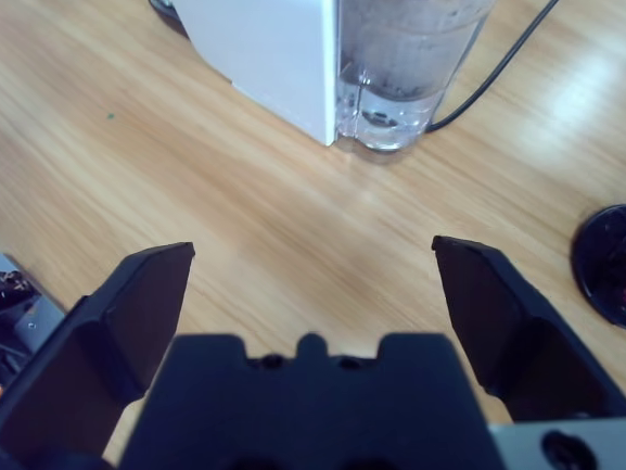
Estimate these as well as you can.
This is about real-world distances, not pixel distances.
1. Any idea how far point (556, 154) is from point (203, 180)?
~0.333 m
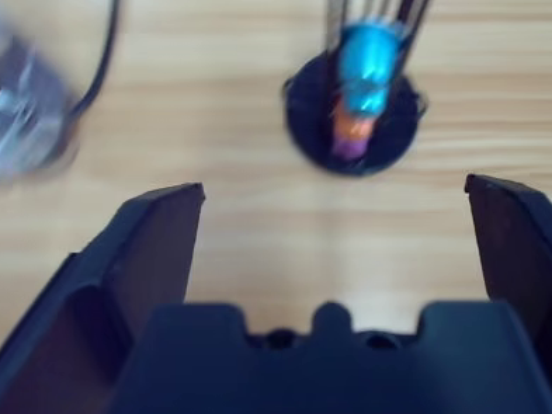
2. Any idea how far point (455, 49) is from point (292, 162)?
~0.172 m
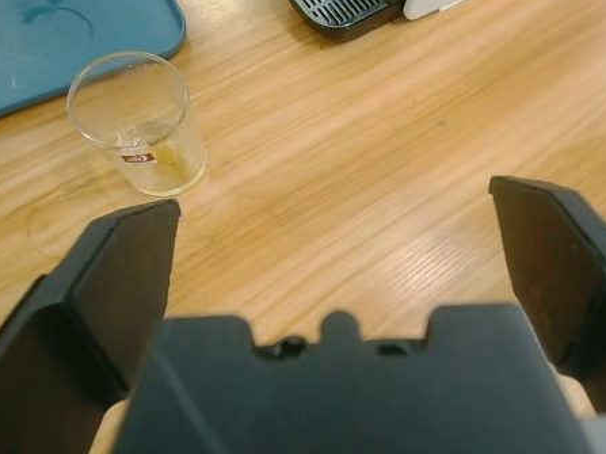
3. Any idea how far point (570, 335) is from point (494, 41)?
~0.410 m
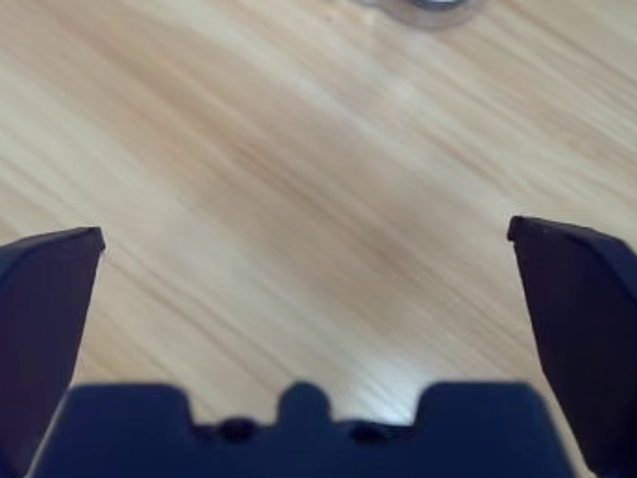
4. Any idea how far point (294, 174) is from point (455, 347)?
~0.118 m
